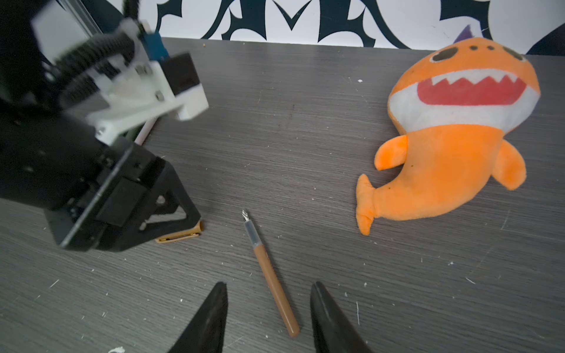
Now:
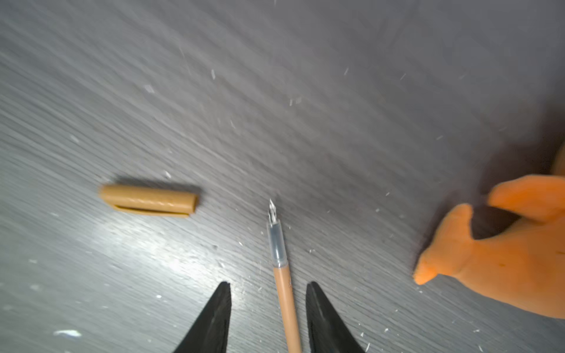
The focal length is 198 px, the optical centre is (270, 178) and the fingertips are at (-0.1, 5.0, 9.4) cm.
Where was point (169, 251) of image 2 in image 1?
[188, 263]
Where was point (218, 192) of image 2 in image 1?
[214, 218]
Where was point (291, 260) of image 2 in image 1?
[267, 246]
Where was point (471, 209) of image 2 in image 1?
[366, 176]
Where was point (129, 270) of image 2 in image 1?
[163, 284]
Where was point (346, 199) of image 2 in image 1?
[290, 199]
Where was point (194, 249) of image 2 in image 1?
[203, 258]
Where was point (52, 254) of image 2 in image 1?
[118, 285]
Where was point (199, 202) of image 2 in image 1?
[204, 228]
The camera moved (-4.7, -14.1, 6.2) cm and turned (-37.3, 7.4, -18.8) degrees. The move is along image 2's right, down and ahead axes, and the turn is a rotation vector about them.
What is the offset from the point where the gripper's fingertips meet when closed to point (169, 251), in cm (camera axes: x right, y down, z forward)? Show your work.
In image 1: (188, 263)
Lens distortion: small
Corrected for the turn = (188, 263) rotated by (37.3, -7.4, 18.8) degrees = (155, 94)
Shift in y = 94 - 251 = -157 px
Pixels from centre = 94 - 178 = -84 px
Depth = (focal length * move down - pixels from centre * move ahead) / shift = (198 * (-14.1) - (-84) * 6.2) / (-157) = (-2791.8 - (-520.8)) / (-157) = -2271 / (-157) = 14.5 cm
Right of the camera: about -7.3 cm
Down from the camera: about 5.0 cm
Offset = (right, down, depth) - fingertips = (-7.3, 5.0, 14.5) - (-0.1, 5.0, 9.4) = (-7.2, 0.0, 5.1) cm
Between the fingers? no
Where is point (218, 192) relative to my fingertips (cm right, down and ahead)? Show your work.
In image 1: (214, 218)
Lens distortion: small
Corrected for the turn = (214, 218) rotated by (37.3, -7.4, 18.8) degrees = (188, 52)
Shift in y = 52 - 192 = -140 px
Pixels from centre = 52 - 178 = -126 px
Depth = (focal length * move down - pixels from centre * move ahead) / shift = (198 * (-14.1) - (-126) * 6.2) / (-140) = (-2791.8 - (-781.2)) / (-140) = -2010.6 / (-140) = 14.4 cm
Right of the camera = (x - centre x) * depth / focal length = (218 - 270) * 14.4 / 198 = -3.8 cm
Down from the camera = (y - centre y) * depth / focal length = (192 - 178) * 14.4 / 198 = 1.0 cm
Offset = (right, down, depth) - fingertips = (-3.8, 1.0, 14.4) - (-0.1, 5.0, 9.4) = (-3.7, -4.0, 5.0) cm
Between the fingers? no
